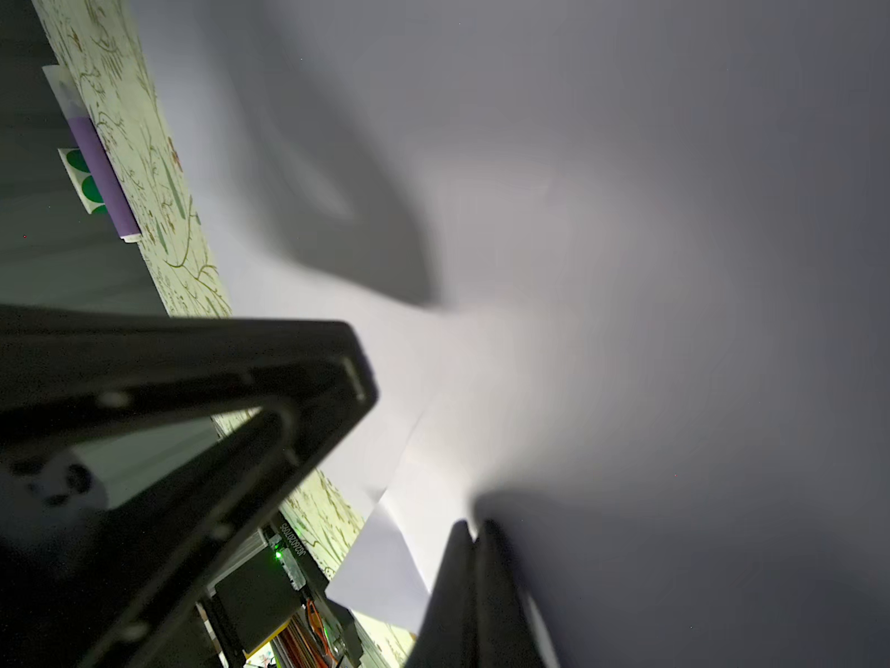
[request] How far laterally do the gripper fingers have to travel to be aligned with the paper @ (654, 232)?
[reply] right 20 millimetres
